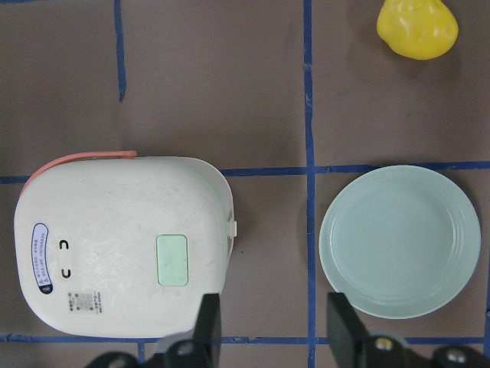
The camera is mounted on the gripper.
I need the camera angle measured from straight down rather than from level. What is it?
roughly 9 deg
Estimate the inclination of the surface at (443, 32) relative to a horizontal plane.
roughly 16 deg
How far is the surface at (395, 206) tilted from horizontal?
roughly 2 deg
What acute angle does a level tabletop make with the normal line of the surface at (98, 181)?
roughly 68 deg
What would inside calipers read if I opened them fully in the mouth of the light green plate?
roughly 184mm
